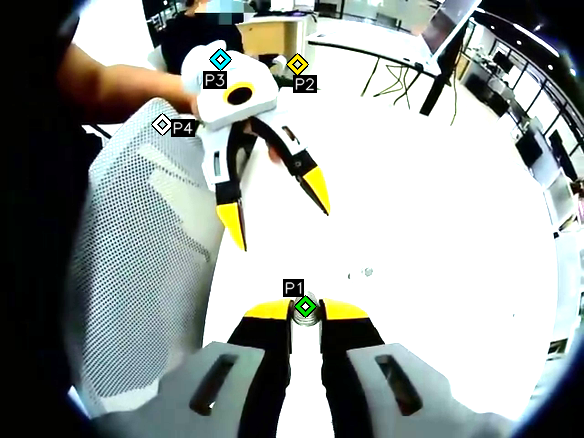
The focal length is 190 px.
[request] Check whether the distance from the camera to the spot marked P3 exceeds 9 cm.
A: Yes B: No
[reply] A
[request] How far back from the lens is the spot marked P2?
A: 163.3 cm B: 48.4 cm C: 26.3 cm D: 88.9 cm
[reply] A
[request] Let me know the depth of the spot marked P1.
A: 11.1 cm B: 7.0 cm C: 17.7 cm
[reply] A
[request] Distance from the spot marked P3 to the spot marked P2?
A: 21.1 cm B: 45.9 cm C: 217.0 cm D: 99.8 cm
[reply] C
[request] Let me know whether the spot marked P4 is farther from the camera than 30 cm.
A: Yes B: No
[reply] B
